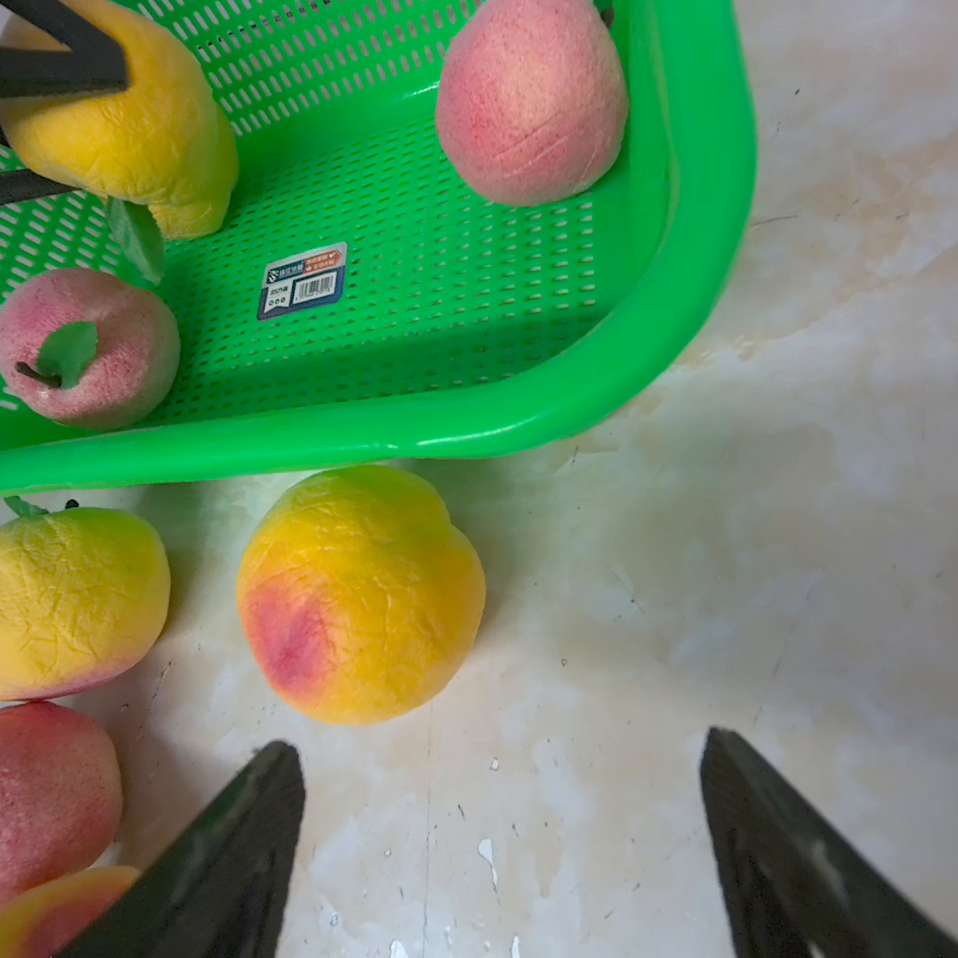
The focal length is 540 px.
Still short of the tabletop peach at 359,591 after the jaws advance 31mm straight ahead? Return a boolean. true
Align with the tabletop peach at 359,591: left or right? left
